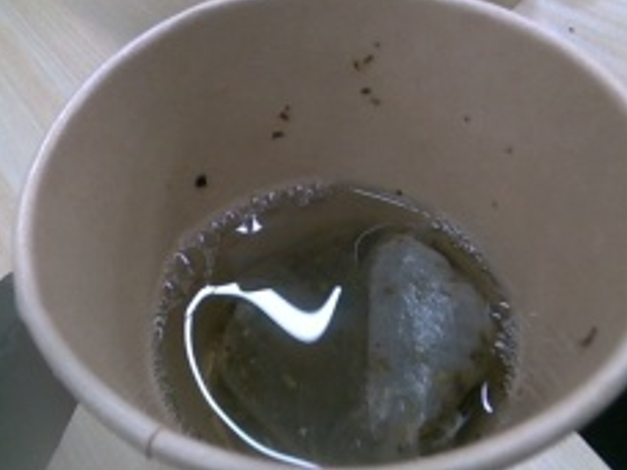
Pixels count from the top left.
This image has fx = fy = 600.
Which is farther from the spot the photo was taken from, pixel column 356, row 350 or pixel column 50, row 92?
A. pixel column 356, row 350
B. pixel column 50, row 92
B
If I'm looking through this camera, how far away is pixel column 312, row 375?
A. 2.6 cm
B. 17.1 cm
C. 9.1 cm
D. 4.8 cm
C
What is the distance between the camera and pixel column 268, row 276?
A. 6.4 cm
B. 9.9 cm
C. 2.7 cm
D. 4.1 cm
B
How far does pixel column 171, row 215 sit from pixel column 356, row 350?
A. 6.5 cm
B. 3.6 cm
B
